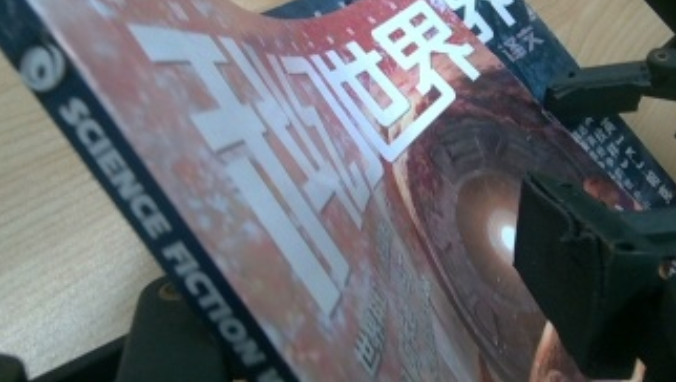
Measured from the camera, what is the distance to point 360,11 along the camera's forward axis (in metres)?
0.176

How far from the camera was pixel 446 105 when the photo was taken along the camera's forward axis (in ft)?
0.573

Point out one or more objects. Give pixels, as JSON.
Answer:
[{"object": "cover", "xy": [267, 168]}]

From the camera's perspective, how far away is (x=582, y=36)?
0.280 meters

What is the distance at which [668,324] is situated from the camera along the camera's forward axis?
0.199 ft

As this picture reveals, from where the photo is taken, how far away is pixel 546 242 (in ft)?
0.279

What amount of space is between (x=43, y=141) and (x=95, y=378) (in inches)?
4.22

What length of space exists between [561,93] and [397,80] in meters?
0.070

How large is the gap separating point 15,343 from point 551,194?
0.454ft

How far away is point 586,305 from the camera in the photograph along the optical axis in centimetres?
7.2

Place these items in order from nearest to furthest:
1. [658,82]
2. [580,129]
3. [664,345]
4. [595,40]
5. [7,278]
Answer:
[664,345], [7,278], [658,82], [580,129], [595,40]

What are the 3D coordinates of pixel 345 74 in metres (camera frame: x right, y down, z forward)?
(0.003, -0.040, 0.157)

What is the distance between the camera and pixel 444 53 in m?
0.186

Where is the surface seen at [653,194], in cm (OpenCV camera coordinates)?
(14.9, 0.2, 20.4)

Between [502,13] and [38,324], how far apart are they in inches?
8.47

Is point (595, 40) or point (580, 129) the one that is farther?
point (595, 40)

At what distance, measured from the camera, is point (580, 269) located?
0.243ft

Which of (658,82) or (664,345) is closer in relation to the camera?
(664,345)
